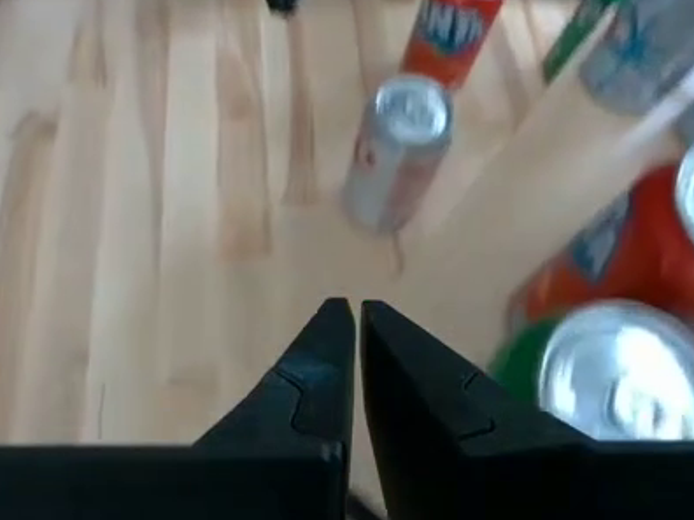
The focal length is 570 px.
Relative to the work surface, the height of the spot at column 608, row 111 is 5.7 in.
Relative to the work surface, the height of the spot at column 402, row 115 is 4.7 in.
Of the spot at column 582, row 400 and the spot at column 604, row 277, the spot at column 582, row 400 is higher.
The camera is 15.9 in above the work surface.
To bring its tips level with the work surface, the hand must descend 11.9 in.
